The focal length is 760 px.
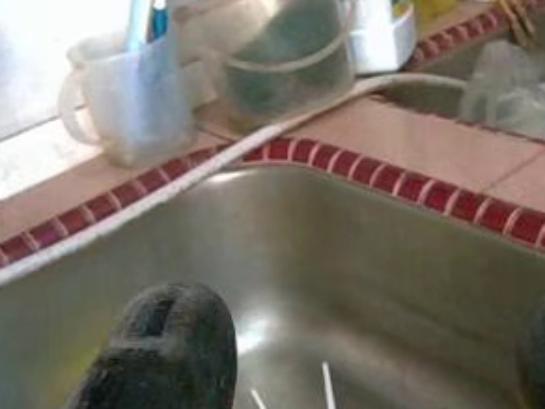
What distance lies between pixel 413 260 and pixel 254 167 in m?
0.132

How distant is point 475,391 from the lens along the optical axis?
440mm

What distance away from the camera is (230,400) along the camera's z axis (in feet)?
0.332

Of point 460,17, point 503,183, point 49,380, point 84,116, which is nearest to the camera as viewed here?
point 503,183

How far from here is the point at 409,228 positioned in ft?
1.428

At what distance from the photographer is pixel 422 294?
447mm

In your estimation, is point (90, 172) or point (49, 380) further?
point (90, 172)

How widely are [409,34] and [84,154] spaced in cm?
26.7

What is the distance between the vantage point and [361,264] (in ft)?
1.590

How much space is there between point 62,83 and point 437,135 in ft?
0.842

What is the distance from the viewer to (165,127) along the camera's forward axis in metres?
0.516

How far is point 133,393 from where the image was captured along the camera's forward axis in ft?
0.227

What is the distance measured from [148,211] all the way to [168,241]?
0.086ft

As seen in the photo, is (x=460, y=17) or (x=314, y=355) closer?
(x=314, y=355)

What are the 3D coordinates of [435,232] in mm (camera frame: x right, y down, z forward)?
(92, 16, 418)

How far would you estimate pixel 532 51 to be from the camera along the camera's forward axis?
700mm

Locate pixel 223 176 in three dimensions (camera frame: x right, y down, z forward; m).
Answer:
(-0.033, -0.018, 0.510)

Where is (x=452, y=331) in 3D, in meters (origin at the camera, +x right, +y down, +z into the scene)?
(0.108, 0.076, 0.438)

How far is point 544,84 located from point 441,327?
1.103 ft

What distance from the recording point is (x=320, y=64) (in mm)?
508

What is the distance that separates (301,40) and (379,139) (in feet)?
0.271

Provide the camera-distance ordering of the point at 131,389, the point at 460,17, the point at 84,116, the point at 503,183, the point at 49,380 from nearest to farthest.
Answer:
1. the point at 131,389
2. the point at 503,183
3. the point at 49,380
4. the point at 84,116
5. the point at 460,17

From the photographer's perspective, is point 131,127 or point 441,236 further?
point 131,127
